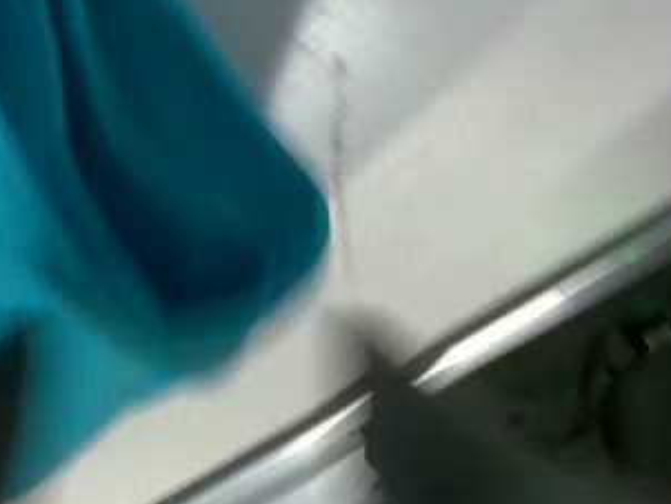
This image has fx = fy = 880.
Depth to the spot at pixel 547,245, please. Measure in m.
0.24 metres
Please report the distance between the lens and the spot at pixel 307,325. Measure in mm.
263 millimetres
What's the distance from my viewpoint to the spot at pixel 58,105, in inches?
7 inches
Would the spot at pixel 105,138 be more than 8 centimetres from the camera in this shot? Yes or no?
yes
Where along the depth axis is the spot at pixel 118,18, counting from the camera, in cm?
18 centimetres
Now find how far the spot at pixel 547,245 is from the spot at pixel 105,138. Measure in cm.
12 centimetres
